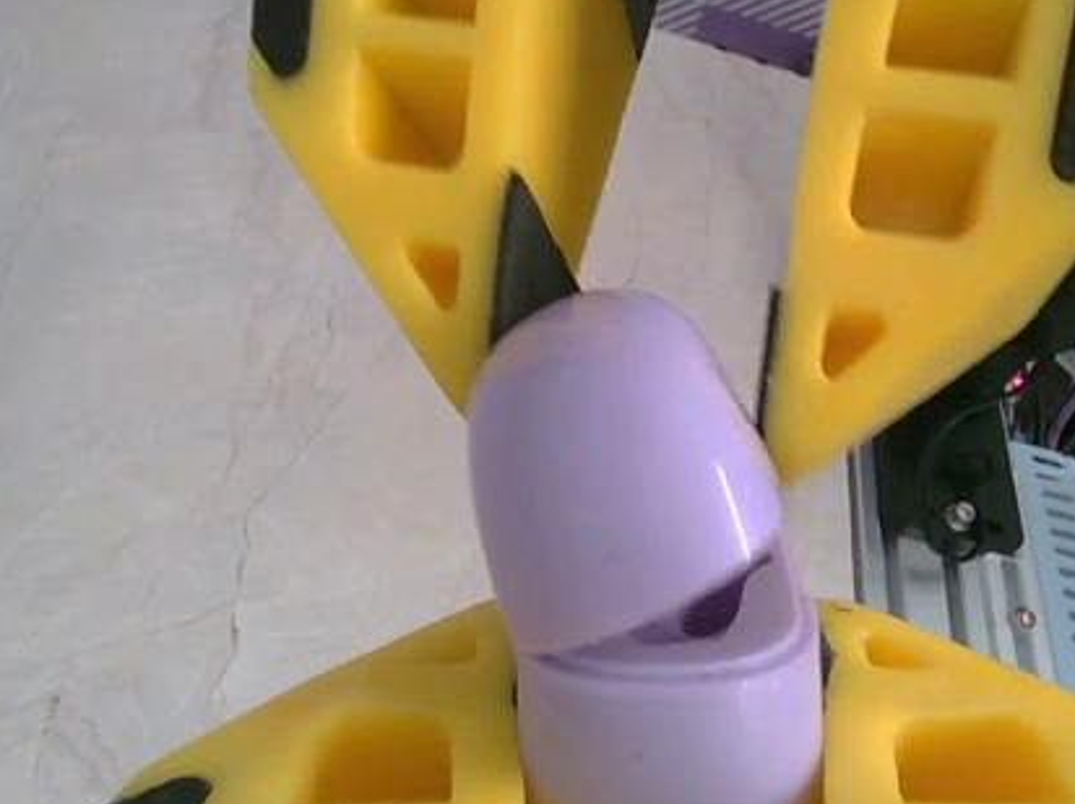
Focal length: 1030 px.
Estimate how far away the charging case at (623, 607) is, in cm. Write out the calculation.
Actual size ~ 1.9 cm
Edges: (507, 625), (801, 580)
Apparent size = sqrt((801 - 507)**2 + (625 - 580)**2) = 297 px
Distance = focal length * actual size / apparent size = 1030 * 1.9 / 297 = 6.6 cm
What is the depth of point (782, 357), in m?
0.084
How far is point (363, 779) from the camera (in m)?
0.068
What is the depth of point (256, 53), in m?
0.089
